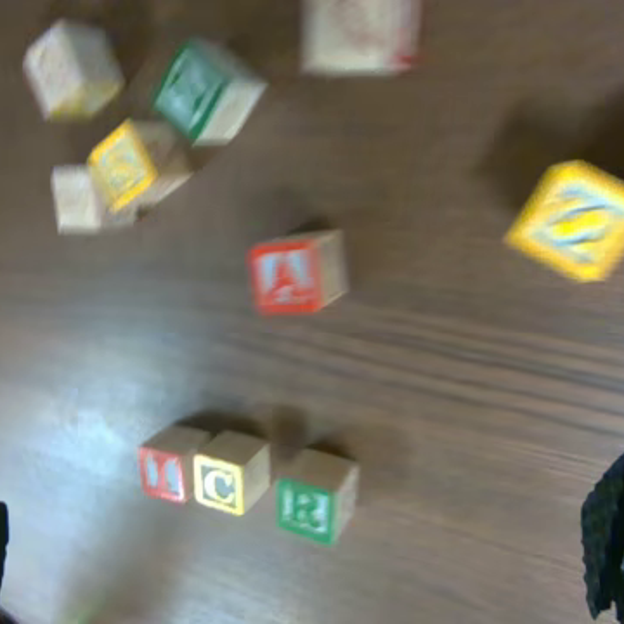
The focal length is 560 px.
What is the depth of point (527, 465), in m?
0.244
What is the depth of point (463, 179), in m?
0.226
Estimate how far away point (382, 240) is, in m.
0.249
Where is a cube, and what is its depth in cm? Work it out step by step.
Position in the image: (208, 94)
Opposite edges: (168, 69), (245, 120)
Span in the image = √((245 − 168)² + (120 − 69)²) = 92 px
Real span ≈ 4.0 cm
Distance = focal length × real span ÷ span in the image = 560 × 4.0 ÷ 92 = 24.3 cm
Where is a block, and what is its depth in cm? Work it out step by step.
Position in the image: (581, 222)
Opposite edges: (556, 270), (607, 176)
Span in the image = √((607 − 556)² + (270 − 176)²) = 107 px
Real span ≈ 3.3 cm
Distance = focal length × real span ÷ span in the image = 560 × 3.3 ÷ 107 = 17.3 cm
